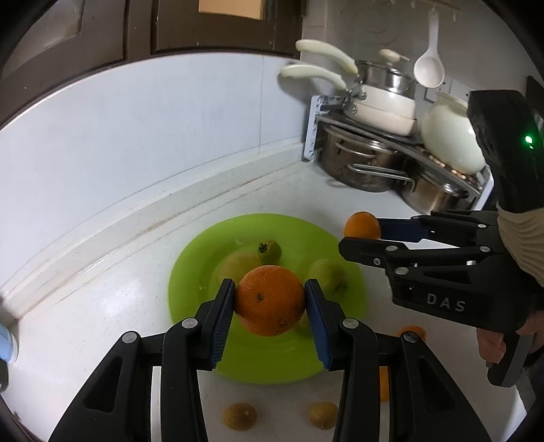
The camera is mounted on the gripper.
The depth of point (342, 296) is 20.1 centimetres.
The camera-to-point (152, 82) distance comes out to 18.9 centimetres.
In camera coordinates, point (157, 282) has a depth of 23.1 centimetres.
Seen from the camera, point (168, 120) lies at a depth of 23.9 centimetres.
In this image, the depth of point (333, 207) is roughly 36.2 centimetres.
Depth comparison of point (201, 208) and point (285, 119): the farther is point (285, 119).
